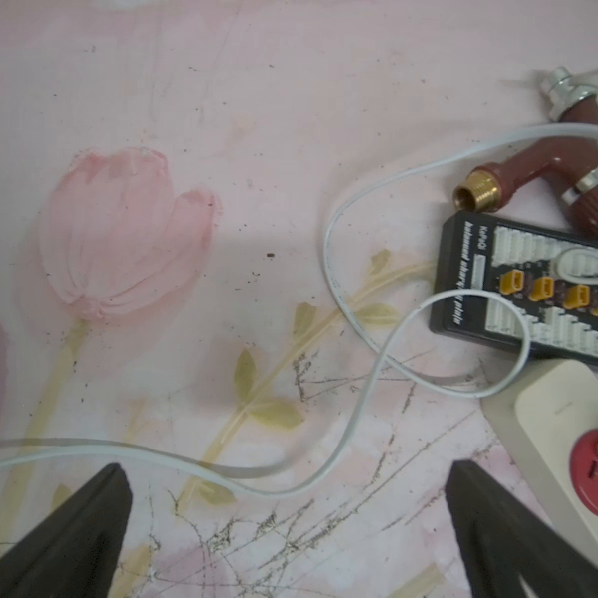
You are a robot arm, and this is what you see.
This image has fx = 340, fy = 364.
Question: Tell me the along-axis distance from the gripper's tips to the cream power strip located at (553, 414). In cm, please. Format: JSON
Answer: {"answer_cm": 5.8}

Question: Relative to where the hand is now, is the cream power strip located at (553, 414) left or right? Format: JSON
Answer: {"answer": "right"}

